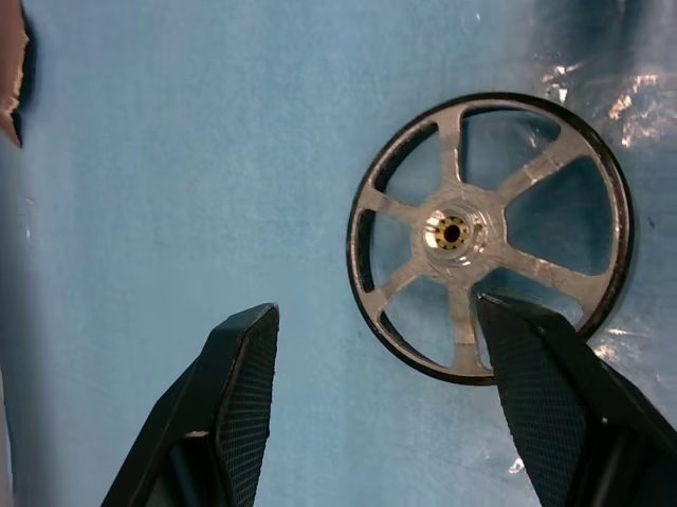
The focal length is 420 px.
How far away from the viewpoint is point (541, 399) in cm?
7.5

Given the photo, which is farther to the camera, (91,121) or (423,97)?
(91,121)

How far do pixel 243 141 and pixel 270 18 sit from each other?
58 millimetres

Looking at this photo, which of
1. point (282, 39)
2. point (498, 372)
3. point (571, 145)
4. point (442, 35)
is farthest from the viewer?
point (282, 39)

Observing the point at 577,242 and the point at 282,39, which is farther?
the point at 282,39

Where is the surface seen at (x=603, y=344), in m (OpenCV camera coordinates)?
(0.081, 0.027, 0.127)

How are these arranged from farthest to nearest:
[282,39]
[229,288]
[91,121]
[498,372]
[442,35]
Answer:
1. [91,121]
2. [229,288]
3. [282,39]
4. [442,35]
5. [498,372]

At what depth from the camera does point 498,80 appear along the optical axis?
131mm

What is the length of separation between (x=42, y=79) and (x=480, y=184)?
1.115 ft

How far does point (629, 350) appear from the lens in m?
0.125

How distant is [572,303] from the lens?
5.07 inches

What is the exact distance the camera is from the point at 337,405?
0.635ft

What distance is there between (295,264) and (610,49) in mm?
140

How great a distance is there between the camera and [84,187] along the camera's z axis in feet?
1.007

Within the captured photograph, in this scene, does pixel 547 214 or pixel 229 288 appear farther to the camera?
pixel 229 288

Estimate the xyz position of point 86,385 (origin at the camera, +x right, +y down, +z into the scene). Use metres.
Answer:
(-0.209, 0.104, 0.339)

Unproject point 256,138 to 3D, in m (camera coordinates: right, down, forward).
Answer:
(-0.041, -0.059, 0.204)

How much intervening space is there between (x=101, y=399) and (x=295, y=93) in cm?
29.2

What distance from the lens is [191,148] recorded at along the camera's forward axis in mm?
234

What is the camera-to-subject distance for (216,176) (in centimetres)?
22.4

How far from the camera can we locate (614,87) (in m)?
0.117

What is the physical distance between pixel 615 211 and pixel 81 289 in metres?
0.349

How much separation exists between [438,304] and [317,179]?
0.246 ft
